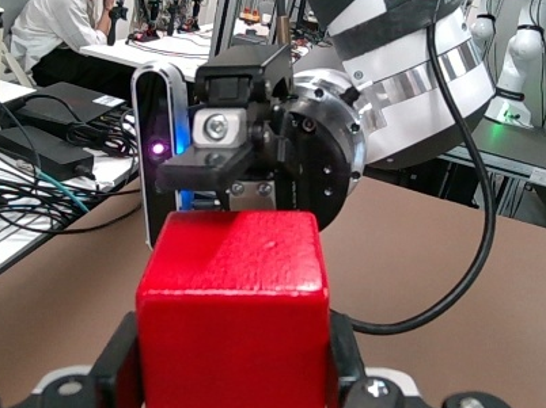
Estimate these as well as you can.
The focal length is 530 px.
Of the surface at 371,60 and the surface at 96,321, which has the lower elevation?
the surface at 96,321
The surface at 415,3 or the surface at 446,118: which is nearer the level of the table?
the surface at 446,118
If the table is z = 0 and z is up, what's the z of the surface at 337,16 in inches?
16.2 in
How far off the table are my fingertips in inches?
12.5 in
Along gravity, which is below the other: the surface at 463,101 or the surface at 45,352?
the surface at 45,352
